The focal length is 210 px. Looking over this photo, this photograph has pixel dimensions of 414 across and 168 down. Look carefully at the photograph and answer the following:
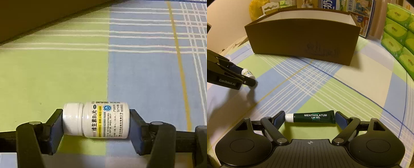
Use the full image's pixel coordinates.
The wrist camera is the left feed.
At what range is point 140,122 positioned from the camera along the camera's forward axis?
0.403 ft

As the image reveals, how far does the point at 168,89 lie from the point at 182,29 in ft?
0.24

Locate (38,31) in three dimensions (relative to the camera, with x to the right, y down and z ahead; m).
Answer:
(-0.070, -0.056, 0.216)

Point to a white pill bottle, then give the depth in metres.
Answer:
(97, 120), 0.139 metres

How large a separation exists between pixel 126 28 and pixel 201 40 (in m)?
0.08

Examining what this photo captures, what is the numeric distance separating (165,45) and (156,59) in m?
0.02

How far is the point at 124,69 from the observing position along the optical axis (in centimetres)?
19.5

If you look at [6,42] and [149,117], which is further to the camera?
[6,42]

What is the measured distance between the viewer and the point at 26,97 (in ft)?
0.61

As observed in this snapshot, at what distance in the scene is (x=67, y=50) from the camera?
0.674 ft

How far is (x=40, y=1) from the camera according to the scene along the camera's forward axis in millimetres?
184

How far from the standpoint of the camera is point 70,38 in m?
0.21

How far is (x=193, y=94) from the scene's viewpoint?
182mm

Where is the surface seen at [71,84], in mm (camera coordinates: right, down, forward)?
(-29, 0, 191)

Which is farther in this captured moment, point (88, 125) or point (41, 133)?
point (88, 125)

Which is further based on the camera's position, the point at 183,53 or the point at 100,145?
the point at 183,53

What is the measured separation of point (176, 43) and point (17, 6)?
0.16 meters

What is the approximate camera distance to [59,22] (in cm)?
22.0
